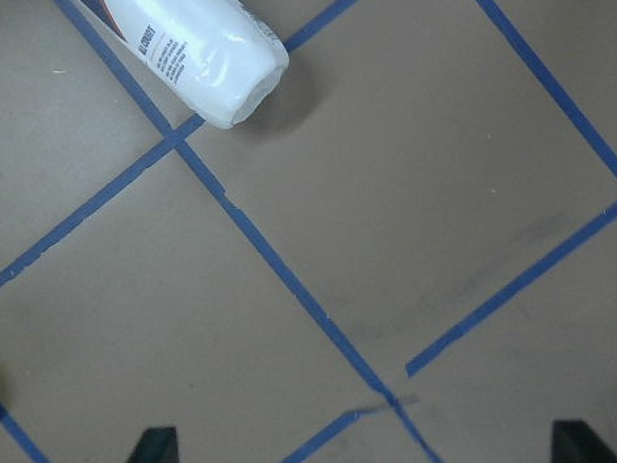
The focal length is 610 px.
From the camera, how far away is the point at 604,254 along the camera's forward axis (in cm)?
44.7

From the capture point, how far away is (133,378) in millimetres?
459

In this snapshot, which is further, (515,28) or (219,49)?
(515,28)

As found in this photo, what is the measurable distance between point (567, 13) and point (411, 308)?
243 mm

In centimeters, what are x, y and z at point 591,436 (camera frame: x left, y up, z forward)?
(-6.2, -4.5, 13.4)

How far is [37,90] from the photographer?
0.448 meters

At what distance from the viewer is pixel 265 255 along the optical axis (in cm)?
45.2

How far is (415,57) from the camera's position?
1.449ft

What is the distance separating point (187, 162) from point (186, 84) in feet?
0.271

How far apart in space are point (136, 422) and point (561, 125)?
1.258 feet

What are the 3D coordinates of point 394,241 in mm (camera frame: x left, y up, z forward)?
(-63, -7, 450)

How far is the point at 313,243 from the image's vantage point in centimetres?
45.1

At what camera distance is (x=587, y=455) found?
12.6cm

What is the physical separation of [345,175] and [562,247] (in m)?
0.168

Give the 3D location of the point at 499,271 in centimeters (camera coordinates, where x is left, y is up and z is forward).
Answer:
(-14.1, -3.0, 44.9)

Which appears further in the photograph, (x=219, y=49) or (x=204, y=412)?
(x=204, y=412)

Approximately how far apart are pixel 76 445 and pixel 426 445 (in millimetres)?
262

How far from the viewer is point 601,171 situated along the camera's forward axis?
17.46 inches

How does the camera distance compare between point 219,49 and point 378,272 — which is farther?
point 378,272

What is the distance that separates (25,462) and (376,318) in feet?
0.938

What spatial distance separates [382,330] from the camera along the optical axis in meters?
0.454
